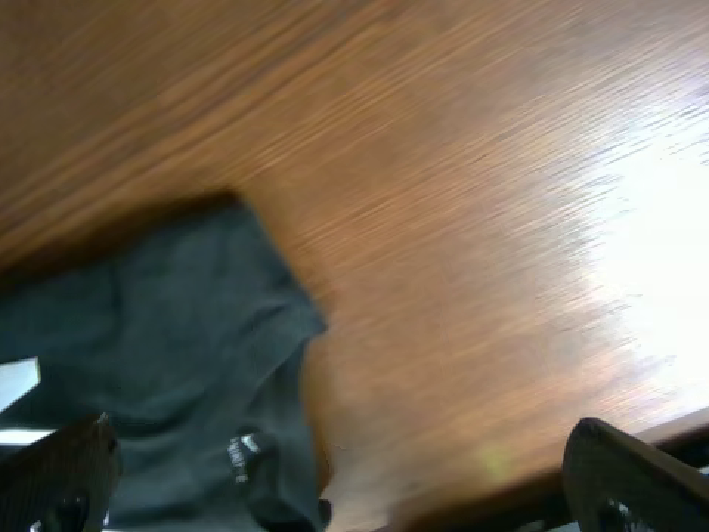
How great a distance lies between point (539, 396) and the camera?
30.4 cm

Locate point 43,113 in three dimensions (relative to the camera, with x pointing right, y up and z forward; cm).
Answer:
(-15.5, 7.6, 23.2)

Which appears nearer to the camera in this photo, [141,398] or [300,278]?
[300,278]

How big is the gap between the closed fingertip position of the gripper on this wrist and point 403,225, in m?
0.17

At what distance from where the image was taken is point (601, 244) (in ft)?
0.85

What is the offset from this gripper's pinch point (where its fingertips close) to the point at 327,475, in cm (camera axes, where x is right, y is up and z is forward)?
(-1.7, -11.3, 24.2)

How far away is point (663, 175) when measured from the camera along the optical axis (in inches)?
9.61

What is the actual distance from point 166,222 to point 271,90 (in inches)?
3.58

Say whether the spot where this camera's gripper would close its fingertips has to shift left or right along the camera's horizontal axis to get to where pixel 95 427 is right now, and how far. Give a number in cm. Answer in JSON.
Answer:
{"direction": "left", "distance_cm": 4.5}

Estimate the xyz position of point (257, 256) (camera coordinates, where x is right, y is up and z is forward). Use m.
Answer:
(-0.053, 0.005, 0.262)

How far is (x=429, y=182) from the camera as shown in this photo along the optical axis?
246 mm

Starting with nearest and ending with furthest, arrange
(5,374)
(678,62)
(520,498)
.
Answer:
(678,62), (5,374), (520,498)

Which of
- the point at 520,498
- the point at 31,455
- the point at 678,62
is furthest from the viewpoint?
the point at 520,498

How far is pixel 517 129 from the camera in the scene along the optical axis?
9.23 inches

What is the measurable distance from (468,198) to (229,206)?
0.411 feet

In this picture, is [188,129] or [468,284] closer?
[188,129]

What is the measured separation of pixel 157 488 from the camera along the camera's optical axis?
0.32 meters

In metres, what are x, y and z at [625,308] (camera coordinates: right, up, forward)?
(0.155, -0.024, 0.277)

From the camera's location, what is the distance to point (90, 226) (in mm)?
257

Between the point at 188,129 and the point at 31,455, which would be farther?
the point at 188,129

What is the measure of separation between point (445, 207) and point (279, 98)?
0.10 metres

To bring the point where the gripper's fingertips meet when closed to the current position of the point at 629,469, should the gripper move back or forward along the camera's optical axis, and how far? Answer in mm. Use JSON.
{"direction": "back", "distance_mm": 18}

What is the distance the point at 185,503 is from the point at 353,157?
10.40 inches

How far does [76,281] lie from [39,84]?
0.10 meters

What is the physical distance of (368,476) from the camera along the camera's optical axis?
336mm

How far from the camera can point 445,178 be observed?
245 millimetres

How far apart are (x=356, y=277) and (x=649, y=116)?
0.17 meters
